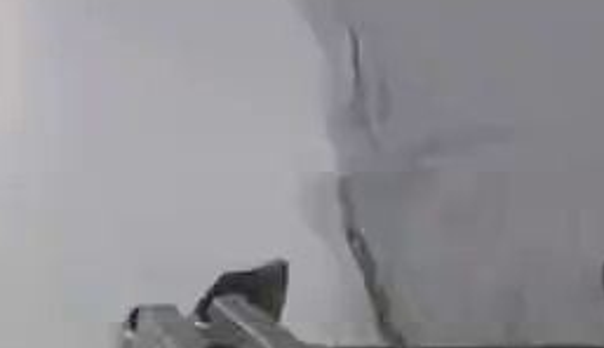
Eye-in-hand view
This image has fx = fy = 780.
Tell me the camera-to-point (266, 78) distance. 40.8 cm.
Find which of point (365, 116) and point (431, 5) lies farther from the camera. Point (431, 5).
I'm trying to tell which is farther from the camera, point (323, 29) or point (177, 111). Point (323, 29).
